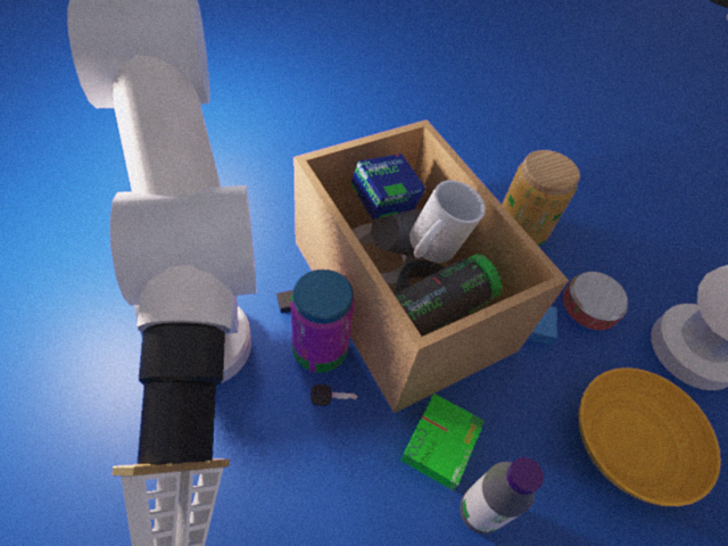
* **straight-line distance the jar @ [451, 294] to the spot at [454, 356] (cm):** 7.2
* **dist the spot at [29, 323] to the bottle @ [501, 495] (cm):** 60.9
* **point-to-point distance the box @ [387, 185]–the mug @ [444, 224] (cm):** 9.3
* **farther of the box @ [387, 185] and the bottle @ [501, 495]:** box
